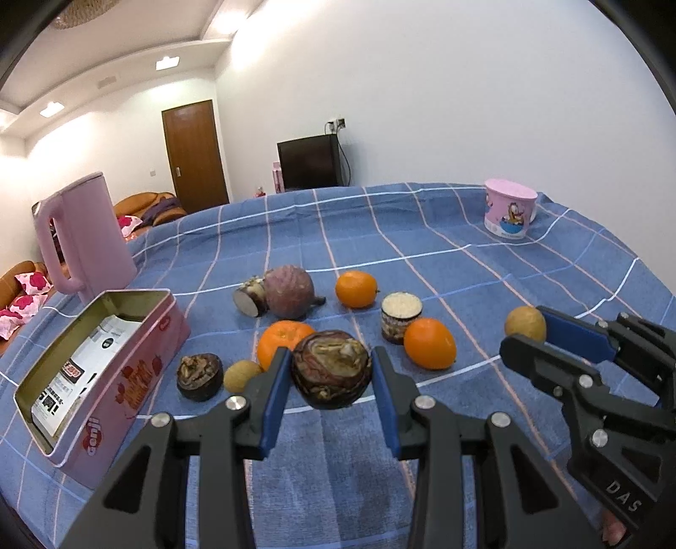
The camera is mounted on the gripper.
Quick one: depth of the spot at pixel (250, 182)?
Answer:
The estimated depth of the spot at pixel (250, 182) from the camera is 323.0 centimetres.
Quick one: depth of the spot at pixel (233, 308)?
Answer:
The estimated depth of the spot at pixel (233, 308) from the camera is 26.3 centimetres.
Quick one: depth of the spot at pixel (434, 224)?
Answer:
The estimated depth of the spot at pixel (434, 224) from the camera is 41.9 centimetres.
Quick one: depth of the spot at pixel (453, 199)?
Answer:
The estimated depth of the spot at pixel (453, 199) from the camera is 42.8 centimetres.
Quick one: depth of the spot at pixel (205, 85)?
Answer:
The estimated depth of the spot at pixel (205, 85) from the camera is 291.4 centimetres.
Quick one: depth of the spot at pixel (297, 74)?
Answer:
The estimated depth of the spot at pixel (297, 74) from the camera is 157.9 centimetres.
